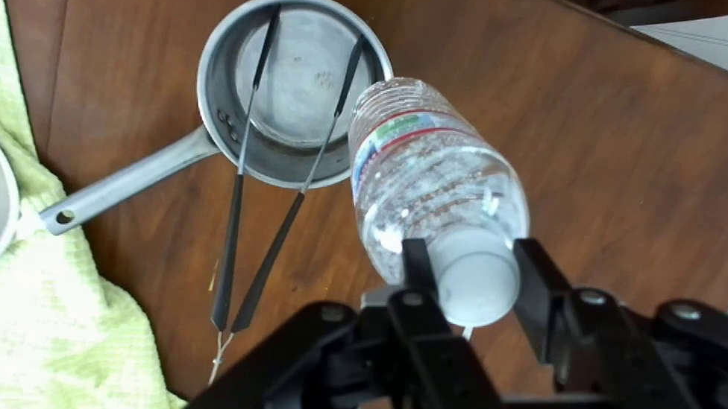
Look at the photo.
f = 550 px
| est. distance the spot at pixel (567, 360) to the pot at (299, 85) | 418 millimeters |
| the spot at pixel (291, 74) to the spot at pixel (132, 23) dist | 142 millimeters |
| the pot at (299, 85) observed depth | 503 millimeters |
